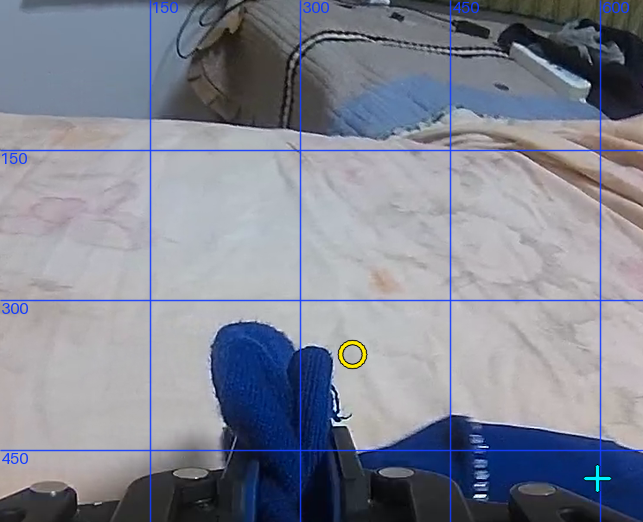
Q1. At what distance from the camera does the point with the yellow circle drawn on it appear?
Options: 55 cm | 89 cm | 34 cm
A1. 34 cm

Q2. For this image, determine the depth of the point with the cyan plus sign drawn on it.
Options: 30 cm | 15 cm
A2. 30 cm

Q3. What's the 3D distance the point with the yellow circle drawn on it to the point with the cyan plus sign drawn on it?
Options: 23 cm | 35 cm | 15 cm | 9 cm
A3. 15 cm

